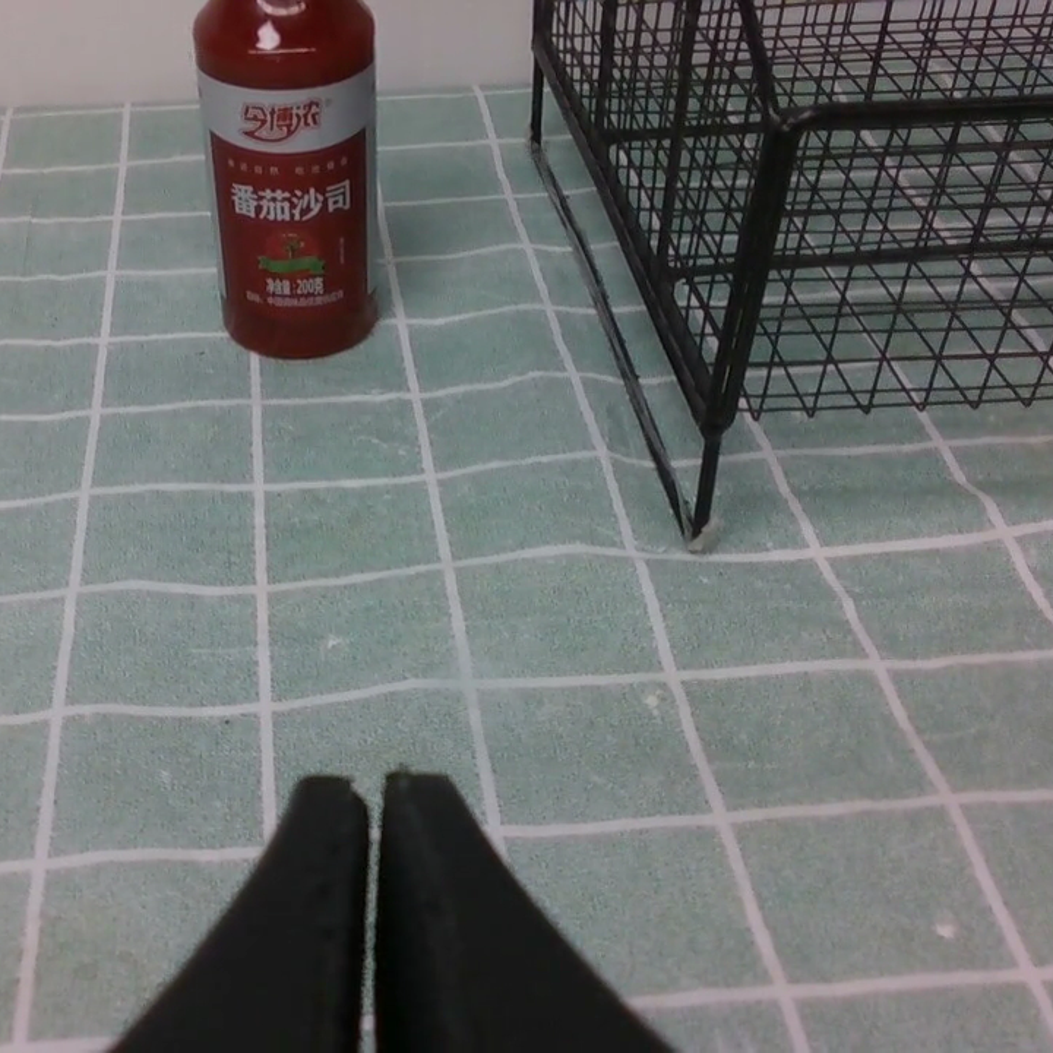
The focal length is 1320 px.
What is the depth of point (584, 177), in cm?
48.7
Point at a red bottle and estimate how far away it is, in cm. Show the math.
Location: (284, 190)
Opposite edges: (212, 181), (376, 178)
Span in pixels = √((376 - 212)² + (181 - 178)²) = 164 px
Physical span ≈ 4.7 cm
Distance from the camera = focal length · physical span / span in pixels = 1320 · 4.7 / 164 = 37.8 cm
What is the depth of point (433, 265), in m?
0.45
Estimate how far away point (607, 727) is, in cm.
29.7
